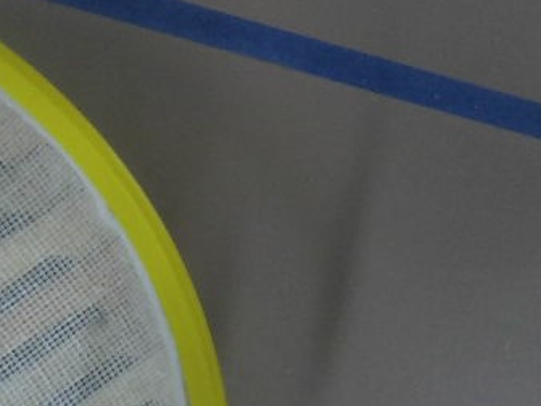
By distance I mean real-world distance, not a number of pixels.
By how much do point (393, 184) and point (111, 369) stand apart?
92 millimetres

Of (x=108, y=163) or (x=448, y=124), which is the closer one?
(x=108, y=163)

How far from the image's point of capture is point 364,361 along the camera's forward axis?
0.674 feet

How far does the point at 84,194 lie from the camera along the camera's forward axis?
169mm

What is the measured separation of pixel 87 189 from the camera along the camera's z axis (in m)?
0.17

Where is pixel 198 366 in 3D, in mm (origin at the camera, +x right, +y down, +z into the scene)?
(-15, 35, 156)

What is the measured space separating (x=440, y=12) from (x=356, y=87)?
0.105ft

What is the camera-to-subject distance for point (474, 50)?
0.701ft

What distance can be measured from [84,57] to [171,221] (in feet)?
0.16

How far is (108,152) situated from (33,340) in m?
0.05

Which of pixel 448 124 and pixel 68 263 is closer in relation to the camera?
pixel 68 263

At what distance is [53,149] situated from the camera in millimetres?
168

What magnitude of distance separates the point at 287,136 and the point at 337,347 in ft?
0.20

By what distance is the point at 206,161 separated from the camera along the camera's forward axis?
20.0 centimetres

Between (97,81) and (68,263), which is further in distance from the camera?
(97,81)

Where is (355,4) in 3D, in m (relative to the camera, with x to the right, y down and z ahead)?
(0.023, -0.054, 0.208)

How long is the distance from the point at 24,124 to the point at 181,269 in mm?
50

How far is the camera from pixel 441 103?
0.694 feet

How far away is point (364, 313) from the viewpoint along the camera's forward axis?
0.21m

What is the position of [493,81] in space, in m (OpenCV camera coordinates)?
(0.062, -0.034, 0.214)

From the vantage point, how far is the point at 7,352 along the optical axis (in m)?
0.17
